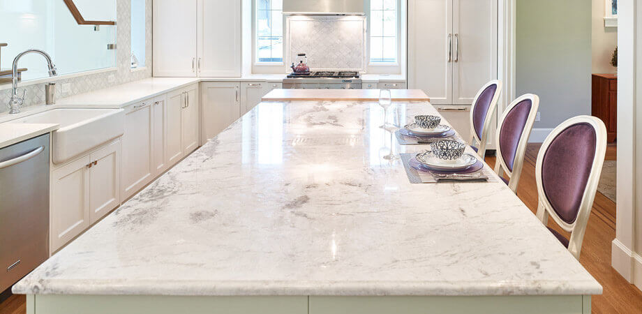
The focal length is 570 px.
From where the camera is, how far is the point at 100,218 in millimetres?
3732

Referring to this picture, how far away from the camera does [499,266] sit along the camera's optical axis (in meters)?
1.07

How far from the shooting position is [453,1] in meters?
5.82

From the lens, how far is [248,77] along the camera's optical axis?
251 inches

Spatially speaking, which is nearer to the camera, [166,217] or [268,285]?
[268,285]

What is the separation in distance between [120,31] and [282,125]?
2.95 metres

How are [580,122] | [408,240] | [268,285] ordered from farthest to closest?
[580,122]
[408,240]
[268,285]

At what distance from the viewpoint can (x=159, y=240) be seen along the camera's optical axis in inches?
47.8

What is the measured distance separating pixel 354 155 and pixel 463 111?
164 inches

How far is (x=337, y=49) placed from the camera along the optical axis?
22.4 ft

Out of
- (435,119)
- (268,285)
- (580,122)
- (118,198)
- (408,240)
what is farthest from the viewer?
(118,198)

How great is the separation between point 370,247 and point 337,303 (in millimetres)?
173

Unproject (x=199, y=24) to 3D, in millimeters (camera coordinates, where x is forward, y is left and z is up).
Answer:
(6289, 1341, 1464)

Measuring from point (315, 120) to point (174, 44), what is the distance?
3787 millimetres

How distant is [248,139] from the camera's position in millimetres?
2434

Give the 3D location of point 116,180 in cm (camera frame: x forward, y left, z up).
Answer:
(398, 143, -16)

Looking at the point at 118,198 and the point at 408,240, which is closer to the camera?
the point at 408,240

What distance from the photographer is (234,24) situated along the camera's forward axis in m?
6.30

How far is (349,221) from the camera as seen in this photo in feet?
4.37

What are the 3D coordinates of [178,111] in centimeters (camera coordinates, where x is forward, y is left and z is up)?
(555, 139, 45)

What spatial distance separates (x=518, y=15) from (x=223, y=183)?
571 cm

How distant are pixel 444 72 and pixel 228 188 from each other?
470 cm

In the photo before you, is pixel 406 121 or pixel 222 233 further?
pixel 406 121
